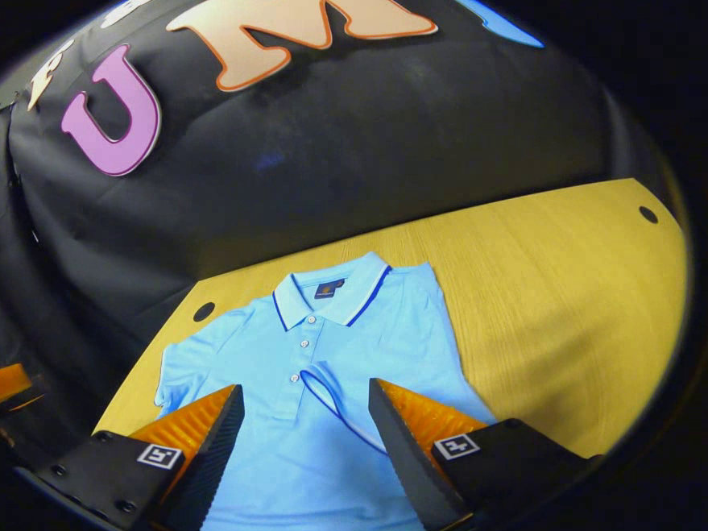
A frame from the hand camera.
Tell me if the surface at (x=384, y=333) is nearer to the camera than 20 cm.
No.
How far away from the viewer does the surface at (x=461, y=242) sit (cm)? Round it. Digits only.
32
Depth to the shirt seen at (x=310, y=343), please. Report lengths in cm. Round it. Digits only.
26
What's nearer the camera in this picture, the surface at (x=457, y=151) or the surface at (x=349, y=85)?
surface at (x=349, y=85)
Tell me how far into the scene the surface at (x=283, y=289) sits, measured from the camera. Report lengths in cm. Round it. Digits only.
36
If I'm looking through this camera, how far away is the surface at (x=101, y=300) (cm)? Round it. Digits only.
41
